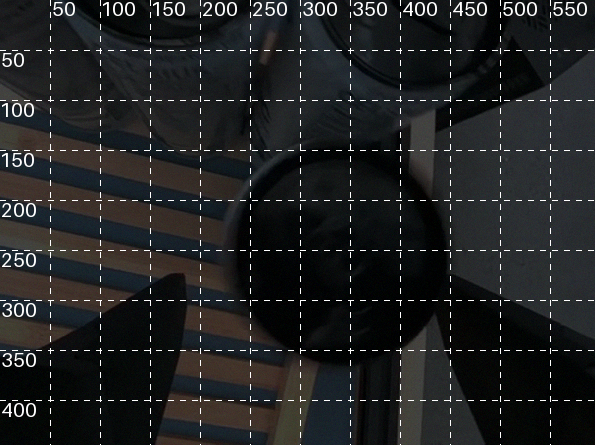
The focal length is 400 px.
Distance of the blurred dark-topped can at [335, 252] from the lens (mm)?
I'd say 95 mm.

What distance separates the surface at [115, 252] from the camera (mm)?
The camera is 226 mm from the surface at [115, 252].

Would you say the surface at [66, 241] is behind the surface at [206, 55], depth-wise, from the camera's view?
Yep.

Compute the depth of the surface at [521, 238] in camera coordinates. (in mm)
Its depth is about 1221 mm.

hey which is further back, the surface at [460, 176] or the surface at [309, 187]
The surface at [460, 176], I'd say.

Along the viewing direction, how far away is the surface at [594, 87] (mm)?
I'd say 1282 mm.

